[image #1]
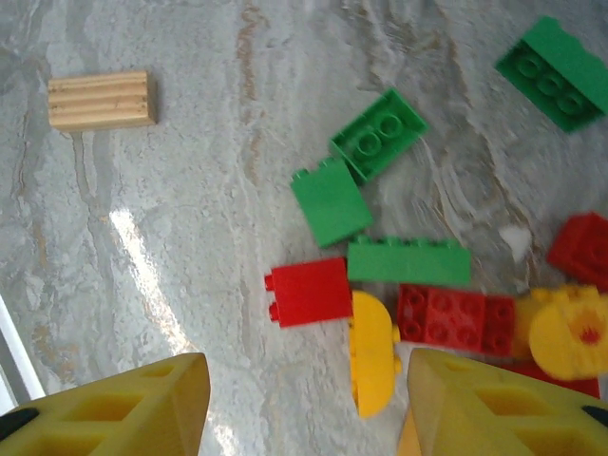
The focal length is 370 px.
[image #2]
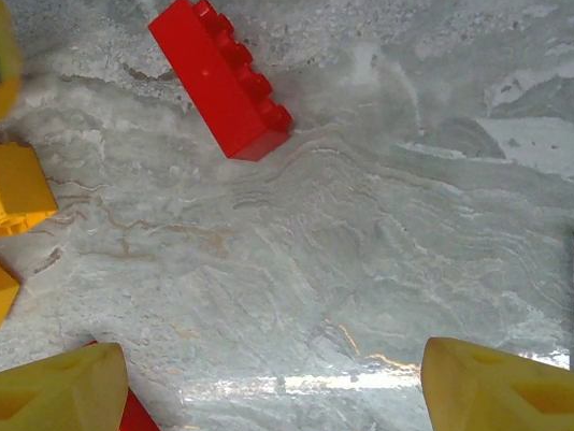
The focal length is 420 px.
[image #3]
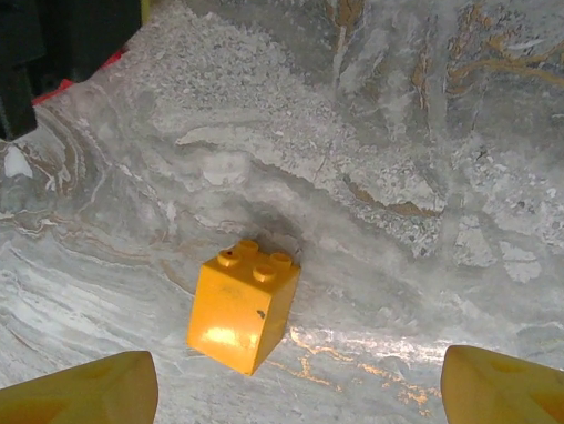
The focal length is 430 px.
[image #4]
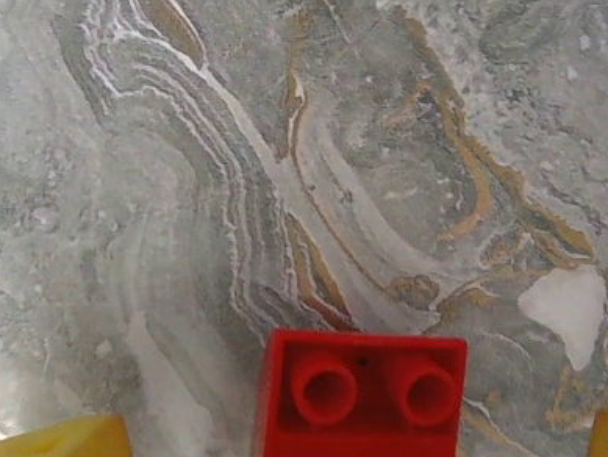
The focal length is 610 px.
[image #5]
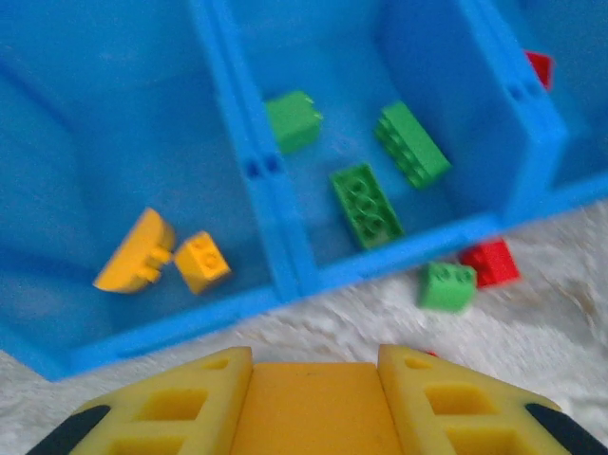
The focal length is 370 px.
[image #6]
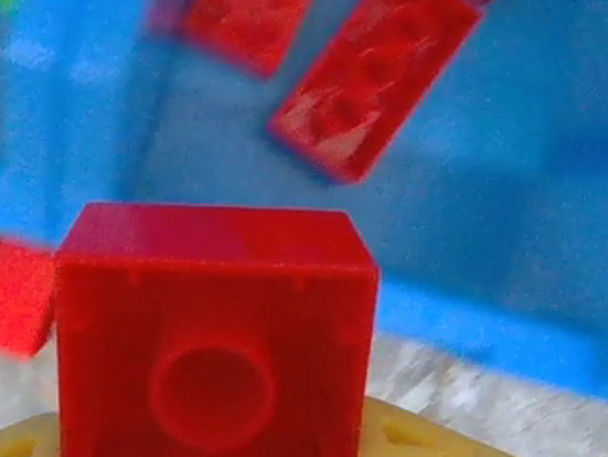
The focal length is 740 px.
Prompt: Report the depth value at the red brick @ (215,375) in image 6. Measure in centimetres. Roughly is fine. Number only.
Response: 7

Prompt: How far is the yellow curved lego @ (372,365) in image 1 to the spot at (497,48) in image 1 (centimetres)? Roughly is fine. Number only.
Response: 21

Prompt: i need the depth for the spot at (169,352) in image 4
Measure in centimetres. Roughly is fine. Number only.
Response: 11

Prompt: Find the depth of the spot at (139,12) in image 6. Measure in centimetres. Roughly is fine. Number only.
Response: 12

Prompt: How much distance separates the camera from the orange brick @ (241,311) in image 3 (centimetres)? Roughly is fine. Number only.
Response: 17

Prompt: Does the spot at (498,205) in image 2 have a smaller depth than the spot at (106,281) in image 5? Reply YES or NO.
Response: YES

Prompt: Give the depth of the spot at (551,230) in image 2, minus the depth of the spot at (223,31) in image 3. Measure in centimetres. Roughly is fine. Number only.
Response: -3

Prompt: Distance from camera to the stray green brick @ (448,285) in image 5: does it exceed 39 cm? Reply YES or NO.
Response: NO

